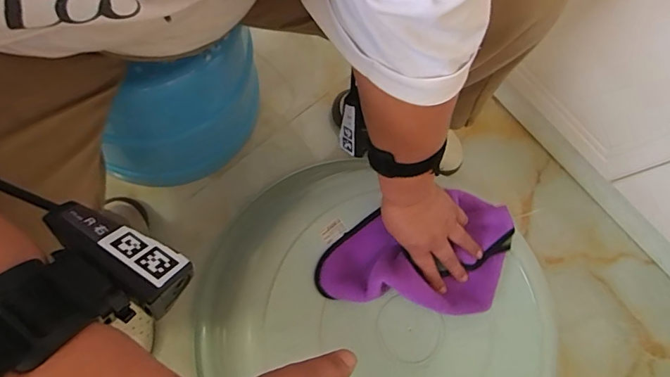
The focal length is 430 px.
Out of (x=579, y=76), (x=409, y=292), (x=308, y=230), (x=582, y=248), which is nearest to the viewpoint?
(x=409, y=292)

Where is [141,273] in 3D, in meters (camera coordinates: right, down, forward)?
(-0.090, 0.040, 0.201)

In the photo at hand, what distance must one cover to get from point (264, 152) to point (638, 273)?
728 mm

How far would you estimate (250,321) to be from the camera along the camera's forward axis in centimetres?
50.9

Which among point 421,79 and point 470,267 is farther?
point 470,267

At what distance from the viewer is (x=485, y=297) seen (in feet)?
1.759

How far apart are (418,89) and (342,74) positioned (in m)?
0.523

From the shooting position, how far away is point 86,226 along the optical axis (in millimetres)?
208

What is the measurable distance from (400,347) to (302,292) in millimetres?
135

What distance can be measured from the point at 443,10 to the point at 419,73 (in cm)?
5.8

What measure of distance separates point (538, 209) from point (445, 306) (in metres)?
0.407

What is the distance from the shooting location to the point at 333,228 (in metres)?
0.544

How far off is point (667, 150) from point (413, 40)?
538mm

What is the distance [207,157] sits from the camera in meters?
0.680

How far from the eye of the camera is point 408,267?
50.6cm

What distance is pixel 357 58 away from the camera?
0.996 ft

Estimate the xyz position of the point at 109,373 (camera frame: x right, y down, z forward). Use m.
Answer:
(-0.084, 0.069, 0.161)

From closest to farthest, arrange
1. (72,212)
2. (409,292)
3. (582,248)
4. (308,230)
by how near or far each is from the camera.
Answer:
(72,212)
(409,292)
(308,230)
(582,248)

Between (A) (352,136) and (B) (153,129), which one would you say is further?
(B) (153,129)

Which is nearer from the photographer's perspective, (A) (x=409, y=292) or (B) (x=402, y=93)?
(B) (x=402, y=93)

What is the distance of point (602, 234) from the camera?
0.822 meters

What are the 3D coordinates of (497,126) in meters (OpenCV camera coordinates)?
(0.313, -0.120, 0.830)

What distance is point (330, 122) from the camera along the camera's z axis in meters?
0.794
